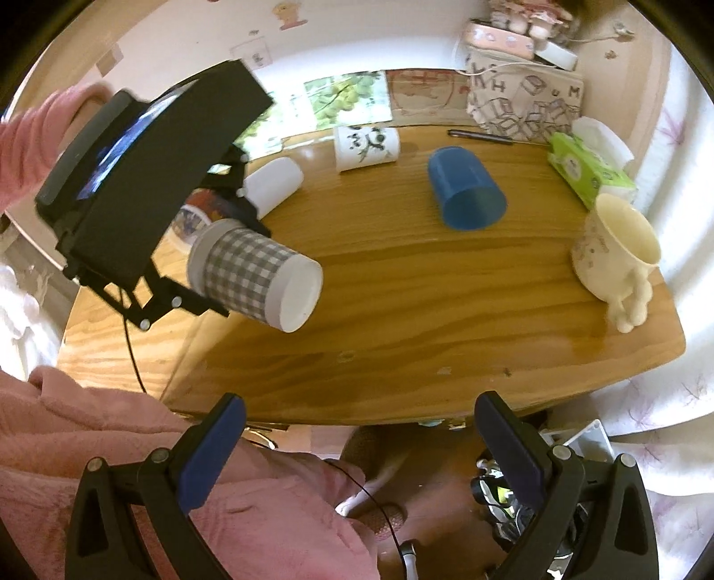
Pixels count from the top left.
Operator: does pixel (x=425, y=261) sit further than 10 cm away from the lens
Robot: yes
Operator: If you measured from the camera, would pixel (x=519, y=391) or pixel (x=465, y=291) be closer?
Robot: pixel (x=519, y=391)
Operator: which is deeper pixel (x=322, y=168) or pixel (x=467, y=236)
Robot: pixel (x=322, y=168)
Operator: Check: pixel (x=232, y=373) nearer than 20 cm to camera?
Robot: no
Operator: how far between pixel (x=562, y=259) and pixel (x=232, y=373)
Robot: approximately 36.8 cm
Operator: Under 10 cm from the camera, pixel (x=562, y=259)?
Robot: no
